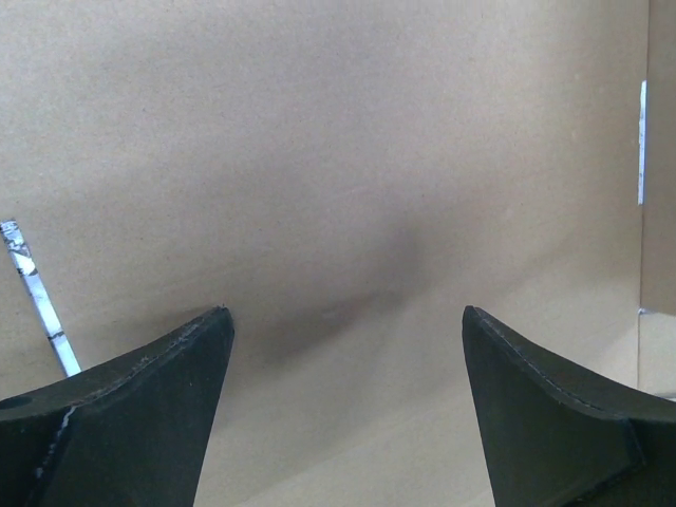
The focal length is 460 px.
- camera to pixel 146,190 distance pls
Measure in inches.
- approximately 5.4 inches
- Which object has the greater depth, pixel 511,446 or pixel 619,153?
- pixel 619,153
- Please compare pixel 526,333 and pixel 168,428 and say which is nearer to the camera.
- pixel 168,428
- Quick one: depth of pixel 487,100? Measure in inches.
- approximately 6.8 inches
- Distance from pixel 146,190 to pixel 487,100? Measure in inches.
- approximately 5.0 inches
- Straight-line distance, pixel 377,358 to pixel 511,446? Measure in inches.
- approximately 3.4 inches
